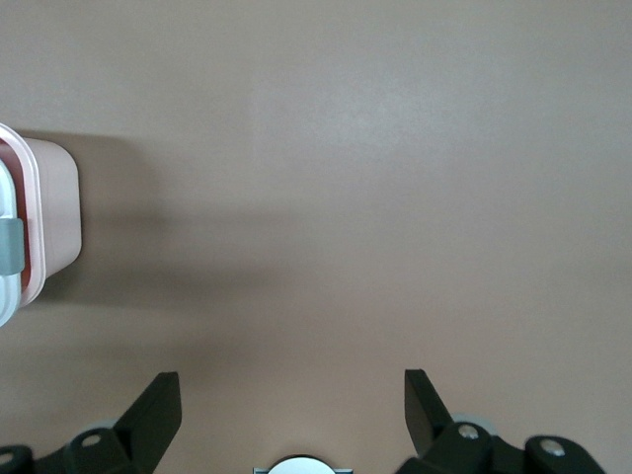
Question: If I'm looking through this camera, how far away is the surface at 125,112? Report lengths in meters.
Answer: 0.569 m.

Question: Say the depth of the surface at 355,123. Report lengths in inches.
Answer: 22.8 in.

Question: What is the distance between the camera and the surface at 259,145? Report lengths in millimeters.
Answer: 583 mm.

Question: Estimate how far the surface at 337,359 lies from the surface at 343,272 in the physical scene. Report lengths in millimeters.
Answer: 159 mm.

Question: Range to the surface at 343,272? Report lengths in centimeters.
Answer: 62.9 cm.

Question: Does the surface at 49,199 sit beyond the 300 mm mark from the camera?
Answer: Yes.

